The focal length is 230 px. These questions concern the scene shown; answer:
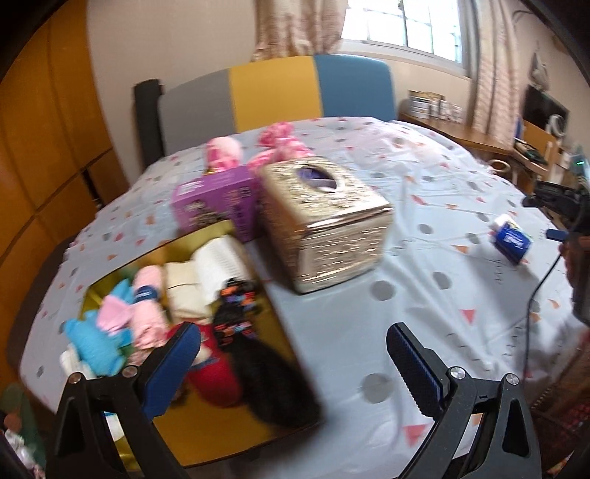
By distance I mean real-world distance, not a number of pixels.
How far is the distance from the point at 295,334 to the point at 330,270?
0.079m

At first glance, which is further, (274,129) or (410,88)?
(410,88)

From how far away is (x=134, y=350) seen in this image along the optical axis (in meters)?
0.222

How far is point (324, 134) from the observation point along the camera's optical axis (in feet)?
2.242

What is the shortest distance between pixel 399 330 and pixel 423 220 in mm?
335

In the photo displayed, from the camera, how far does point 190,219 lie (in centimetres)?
28.9

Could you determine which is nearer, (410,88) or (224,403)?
(224,403)

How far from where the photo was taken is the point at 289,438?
0.508ft

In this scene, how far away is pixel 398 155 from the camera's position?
507mm

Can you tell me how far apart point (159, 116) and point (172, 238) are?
920 millimetres

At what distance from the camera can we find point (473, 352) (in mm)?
175

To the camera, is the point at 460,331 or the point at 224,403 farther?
the point at 460,331

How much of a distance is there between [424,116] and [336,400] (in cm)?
141.9

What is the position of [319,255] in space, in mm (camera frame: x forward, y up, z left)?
(224, 2, -26)

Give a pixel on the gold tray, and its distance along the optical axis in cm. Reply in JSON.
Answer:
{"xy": [221, 431], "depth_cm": 16.0}

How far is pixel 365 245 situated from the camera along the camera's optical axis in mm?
240

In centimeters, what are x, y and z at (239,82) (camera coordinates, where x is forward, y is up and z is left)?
(75.0, 76.1, 23.1)

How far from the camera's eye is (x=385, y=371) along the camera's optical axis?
0.187 m
